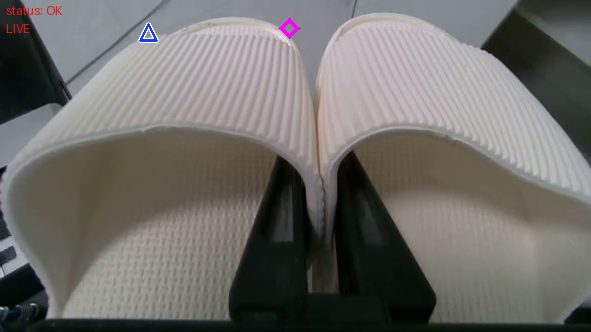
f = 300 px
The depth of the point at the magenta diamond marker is 580 millimetres.
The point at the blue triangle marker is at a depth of 816 millimetres.
